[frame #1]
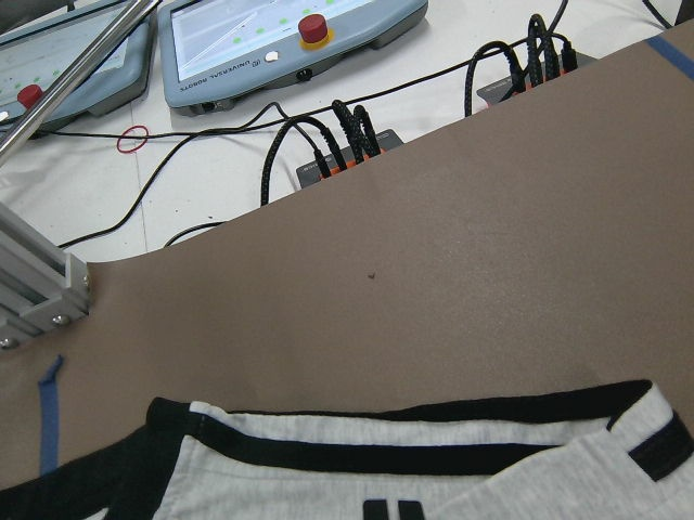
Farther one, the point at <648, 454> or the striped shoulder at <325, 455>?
Looks like the striped shoulder at <325, 455>.

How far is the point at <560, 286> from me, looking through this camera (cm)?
Roughly 23.6 centimetres.

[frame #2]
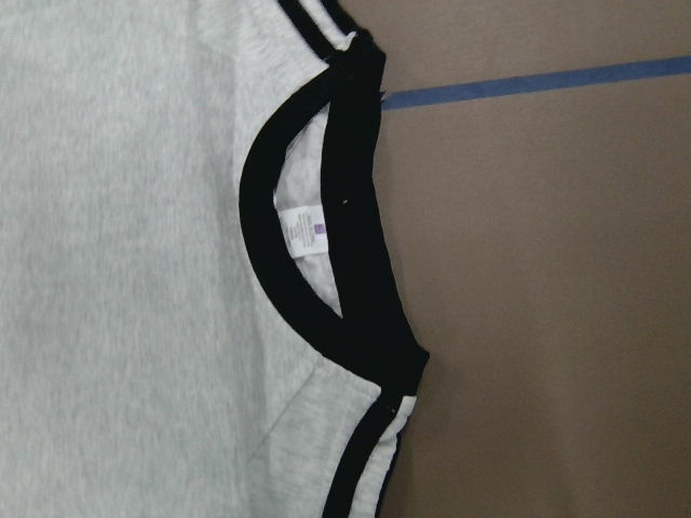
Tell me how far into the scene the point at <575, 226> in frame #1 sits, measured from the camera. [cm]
It's 25.1 centimetres away.

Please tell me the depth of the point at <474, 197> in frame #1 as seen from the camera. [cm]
Close to 27.5 centimetres.

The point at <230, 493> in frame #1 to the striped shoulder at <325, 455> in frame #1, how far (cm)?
Straight line: 4.5 centimetres.

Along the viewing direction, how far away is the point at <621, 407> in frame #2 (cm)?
About 22.7 centimetres from the camera.

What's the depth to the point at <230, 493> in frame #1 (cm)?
It's 21.6 centimetres away.

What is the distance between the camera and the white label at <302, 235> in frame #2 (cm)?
About 25.4 centimetres from the camera.

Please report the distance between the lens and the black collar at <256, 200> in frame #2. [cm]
About 26.0 centimetres.

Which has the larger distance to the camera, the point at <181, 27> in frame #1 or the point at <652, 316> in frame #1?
The point at <181, 27> in frame #1 is further away.

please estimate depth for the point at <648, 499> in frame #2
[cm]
It's about 21.7 centimetres away.

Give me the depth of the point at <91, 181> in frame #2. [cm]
Maybe 27.0 centimetres.

